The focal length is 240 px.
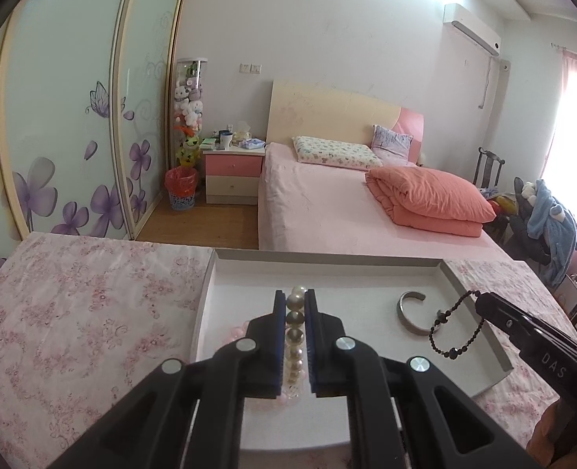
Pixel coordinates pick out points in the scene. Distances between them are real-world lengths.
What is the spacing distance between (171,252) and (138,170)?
148.2 cm

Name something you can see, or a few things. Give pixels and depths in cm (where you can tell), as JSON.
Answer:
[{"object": "pearl bracelet", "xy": [295, 336]}, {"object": "white tray", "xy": [368, 310], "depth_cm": 26.2}, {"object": "flowery pink bedspread", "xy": [79, 305]}]

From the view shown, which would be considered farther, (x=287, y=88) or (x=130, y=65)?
(x=287, y=88)

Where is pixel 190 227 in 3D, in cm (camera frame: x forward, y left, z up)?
(161.5, 69.3, 5.3)

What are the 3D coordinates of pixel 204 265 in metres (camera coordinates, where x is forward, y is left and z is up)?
(0.295, 0.107, -0.039)

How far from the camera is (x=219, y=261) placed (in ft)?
0.897

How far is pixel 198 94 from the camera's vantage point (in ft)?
5.130

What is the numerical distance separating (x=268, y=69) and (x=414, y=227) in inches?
65.32

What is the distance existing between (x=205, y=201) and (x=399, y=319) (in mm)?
1916

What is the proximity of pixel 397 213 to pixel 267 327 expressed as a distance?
118.6 cm

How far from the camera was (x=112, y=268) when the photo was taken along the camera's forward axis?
256mm

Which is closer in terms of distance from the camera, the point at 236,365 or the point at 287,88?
the point at 236,365

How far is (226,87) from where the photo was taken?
67.36 inches

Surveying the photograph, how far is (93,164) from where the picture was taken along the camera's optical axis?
88.9 cm

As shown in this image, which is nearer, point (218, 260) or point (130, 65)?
point (218, 260)

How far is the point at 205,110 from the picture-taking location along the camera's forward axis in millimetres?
1789

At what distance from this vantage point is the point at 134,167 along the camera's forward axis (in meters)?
1.335

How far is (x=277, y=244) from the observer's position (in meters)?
0.940
